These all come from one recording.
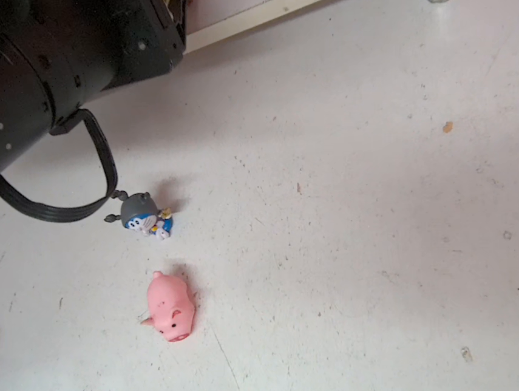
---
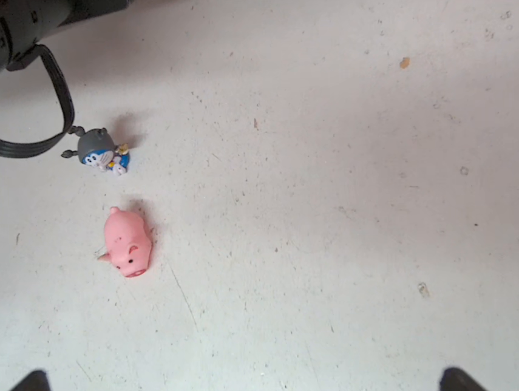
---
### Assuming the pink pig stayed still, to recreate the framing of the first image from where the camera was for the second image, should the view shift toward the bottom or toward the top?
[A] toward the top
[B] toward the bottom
A

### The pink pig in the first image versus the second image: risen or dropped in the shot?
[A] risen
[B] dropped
B

